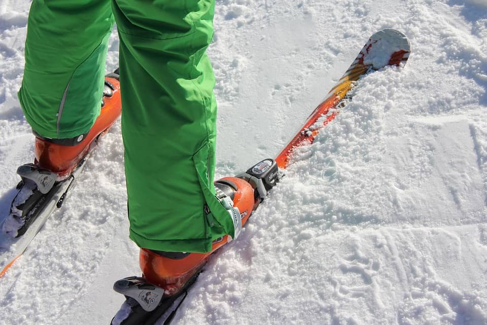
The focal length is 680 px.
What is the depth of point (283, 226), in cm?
112.4
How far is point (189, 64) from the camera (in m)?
0.886
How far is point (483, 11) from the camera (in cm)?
138.6
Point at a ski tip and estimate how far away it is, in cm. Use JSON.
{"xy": [385, 49], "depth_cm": 132.0}
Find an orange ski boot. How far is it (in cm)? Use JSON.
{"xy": [194, 262], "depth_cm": 106.3}
